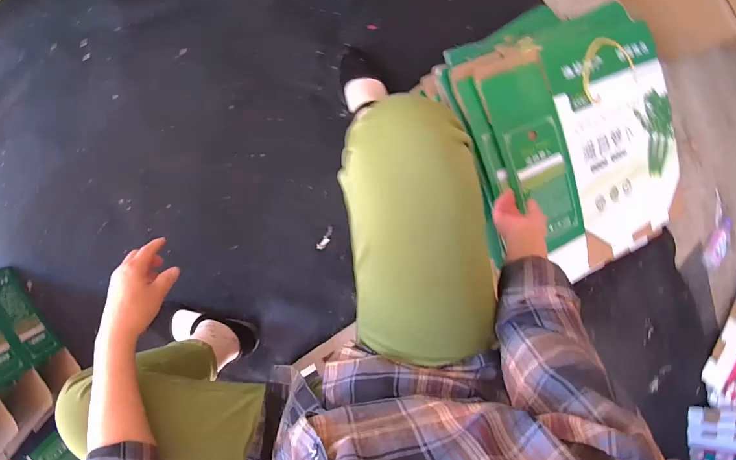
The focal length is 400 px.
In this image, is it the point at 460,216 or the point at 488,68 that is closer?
the point at 460,216

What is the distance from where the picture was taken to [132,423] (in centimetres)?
30.7

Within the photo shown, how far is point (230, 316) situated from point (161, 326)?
14.1cm

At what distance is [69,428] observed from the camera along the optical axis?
0.31 meters

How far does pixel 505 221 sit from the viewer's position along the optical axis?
594mm

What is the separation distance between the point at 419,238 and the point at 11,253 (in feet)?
3.23

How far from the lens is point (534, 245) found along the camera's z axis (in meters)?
0.52

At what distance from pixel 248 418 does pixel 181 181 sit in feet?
1.62

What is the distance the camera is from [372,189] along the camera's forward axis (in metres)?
0.34

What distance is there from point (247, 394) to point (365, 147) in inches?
13.28

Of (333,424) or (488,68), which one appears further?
(488,68)

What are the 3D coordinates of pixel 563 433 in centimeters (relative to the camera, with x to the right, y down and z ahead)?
(13.3, 12.6, 21.2)

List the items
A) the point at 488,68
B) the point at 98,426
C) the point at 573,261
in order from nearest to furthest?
1. the point at 98,426
2. the point at 488,68
3. the point at 573,261

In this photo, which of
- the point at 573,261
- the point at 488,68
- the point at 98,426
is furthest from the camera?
the point at 573,261

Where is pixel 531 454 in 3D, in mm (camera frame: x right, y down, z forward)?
(105, 131, 199)

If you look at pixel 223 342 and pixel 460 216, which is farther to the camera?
pixel 223 342

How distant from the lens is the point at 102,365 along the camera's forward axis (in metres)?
0.33

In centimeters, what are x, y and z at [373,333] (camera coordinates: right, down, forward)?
(0.7, 11.5, 43.5)

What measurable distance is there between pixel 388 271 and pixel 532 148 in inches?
16.47

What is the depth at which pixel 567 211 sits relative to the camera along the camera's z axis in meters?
0.69

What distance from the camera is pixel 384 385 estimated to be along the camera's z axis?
37.7 centimetres

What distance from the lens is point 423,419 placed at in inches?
10.93

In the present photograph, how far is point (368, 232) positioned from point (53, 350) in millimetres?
848
